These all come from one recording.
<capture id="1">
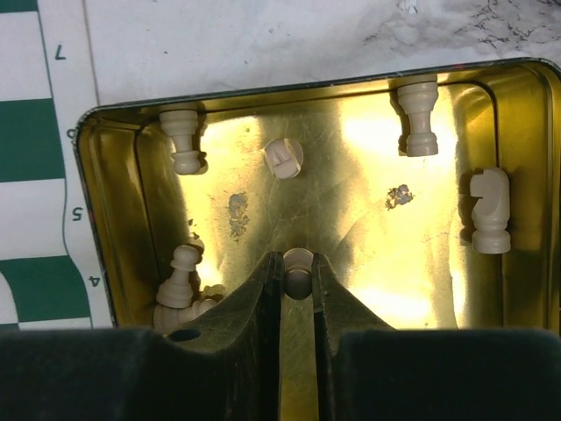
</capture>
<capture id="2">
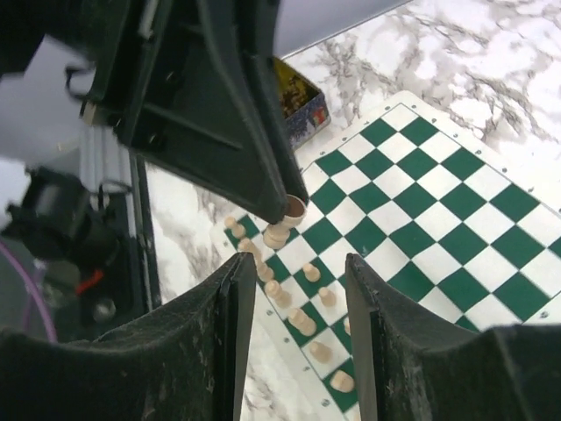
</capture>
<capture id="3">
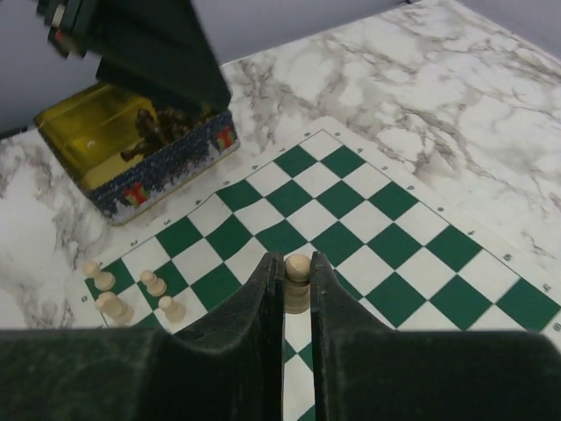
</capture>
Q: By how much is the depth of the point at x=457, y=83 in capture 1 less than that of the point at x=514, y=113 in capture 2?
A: 276mm.
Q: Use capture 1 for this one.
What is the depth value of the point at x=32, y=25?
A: 178mm.
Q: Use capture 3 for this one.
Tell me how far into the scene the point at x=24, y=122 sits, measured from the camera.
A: 582mm.
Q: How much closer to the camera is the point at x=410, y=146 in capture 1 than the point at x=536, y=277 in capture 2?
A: 180mm.
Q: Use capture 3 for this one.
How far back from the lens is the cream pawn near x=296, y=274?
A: 129mm.
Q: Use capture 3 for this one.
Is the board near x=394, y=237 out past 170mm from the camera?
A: Yes.
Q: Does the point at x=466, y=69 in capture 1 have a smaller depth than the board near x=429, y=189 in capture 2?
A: Yes.
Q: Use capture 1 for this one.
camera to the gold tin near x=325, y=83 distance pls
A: 127mm.
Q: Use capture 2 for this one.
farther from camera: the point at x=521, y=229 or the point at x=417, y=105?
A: The point at x=417, y=105.
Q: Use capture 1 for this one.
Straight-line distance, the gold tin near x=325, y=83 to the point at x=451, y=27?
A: 87mm.
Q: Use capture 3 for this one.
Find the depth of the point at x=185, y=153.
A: 406mm.
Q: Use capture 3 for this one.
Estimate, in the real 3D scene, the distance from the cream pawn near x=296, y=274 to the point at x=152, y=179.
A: 306mm.
